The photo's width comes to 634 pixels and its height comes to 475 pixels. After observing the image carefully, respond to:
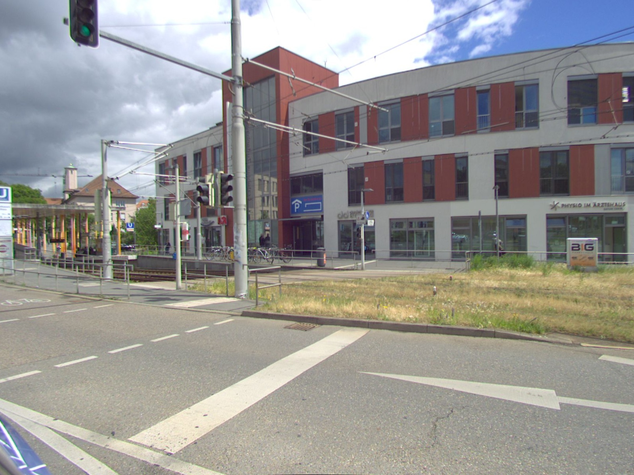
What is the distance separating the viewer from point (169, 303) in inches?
388

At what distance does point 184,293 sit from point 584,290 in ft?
38.0

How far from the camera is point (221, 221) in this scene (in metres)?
35.7

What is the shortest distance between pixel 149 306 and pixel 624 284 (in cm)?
1324

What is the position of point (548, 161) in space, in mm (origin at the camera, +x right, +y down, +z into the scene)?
(13680, -4386, 23280)

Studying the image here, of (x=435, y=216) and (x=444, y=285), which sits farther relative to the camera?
(x=435, y=216)

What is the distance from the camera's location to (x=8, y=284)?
51.4 feet

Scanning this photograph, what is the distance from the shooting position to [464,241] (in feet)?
81.8

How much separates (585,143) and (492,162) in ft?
16.7

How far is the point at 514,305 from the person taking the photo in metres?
8.74

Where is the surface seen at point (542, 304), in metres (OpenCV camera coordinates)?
(4.84, 1.40, 8.45)

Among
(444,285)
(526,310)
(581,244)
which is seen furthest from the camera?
(581,244)

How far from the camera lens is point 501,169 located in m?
24.0

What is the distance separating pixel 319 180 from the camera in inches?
1185

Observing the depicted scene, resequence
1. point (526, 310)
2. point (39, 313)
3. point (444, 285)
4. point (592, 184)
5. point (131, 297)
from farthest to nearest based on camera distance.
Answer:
point (592, 184)
point (444, 285)
point (131, 297)
point (39, 313)
point (526, 310)

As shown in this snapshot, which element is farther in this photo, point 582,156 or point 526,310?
point 582,156

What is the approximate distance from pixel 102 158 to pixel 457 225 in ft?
65.4

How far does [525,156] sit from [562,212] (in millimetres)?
3839

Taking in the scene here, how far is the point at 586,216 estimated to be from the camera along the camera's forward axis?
23048mm

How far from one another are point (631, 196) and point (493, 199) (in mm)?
7426

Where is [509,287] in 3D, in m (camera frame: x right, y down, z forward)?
(5.81, 1.47, 11.88)

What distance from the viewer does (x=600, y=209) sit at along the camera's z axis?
22717 mm

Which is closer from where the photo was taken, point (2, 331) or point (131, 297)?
point (2, 331)
